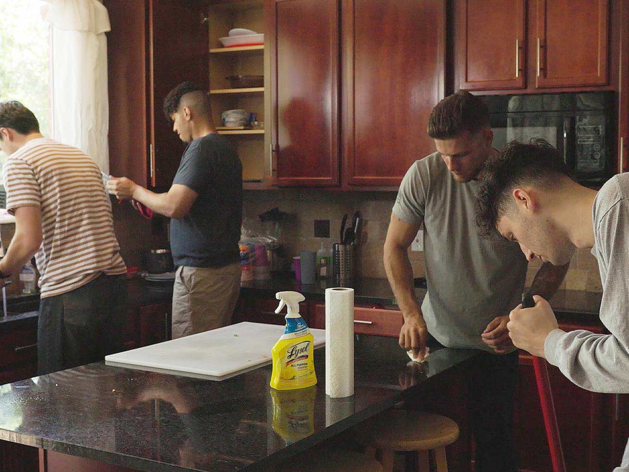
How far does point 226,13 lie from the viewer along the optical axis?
14.6ft

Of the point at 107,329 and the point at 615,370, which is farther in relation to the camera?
the point at 107,329

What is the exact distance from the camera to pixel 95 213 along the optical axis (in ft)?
9.39

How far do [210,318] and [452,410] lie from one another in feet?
4.16

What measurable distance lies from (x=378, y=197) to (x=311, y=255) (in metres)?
0.49

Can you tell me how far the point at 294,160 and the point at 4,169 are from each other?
1.56 m

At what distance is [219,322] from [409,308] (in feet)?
3.69

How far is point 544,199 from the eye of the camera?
1.49 metres

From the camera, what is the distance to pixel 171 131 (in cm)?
403

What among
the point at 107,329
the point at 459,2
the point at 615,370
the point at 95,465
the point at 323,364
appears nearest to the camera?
the point at 615,370

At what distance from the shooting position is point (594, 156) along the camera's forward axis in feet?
10.7

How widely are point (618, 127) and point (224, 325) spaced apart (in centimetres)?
189

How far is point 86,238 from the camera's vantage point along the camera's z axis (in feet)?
9.30

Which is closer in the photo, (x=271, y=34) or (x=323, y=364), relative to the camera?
(x=323, y=364)

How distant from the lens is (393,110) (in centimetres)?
366

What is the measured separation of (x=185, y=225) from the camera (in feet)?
10.3

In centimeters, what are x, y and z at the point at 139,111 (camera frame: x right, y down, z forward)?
(-90, -64, 390)

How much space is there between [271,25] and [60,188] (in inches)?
64.8

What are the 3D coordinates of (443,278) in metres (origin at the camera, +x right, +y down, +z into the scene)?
(0.42, 0.14, 2.44)

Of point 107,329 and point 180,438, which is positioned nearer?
point 180,438

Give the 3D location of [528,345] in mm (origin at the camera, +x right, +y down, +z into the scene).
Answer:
(433, 221, 1532)

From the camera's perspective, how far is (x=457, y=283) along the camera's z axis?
2.41 m

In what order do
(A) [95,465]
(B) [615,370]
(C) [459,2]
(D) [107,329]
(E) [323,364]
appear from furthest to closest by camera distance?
(C) [459,2] > (D) [107,329] > (E) [323,364] > (A) [95,465] > (B) [615,370]
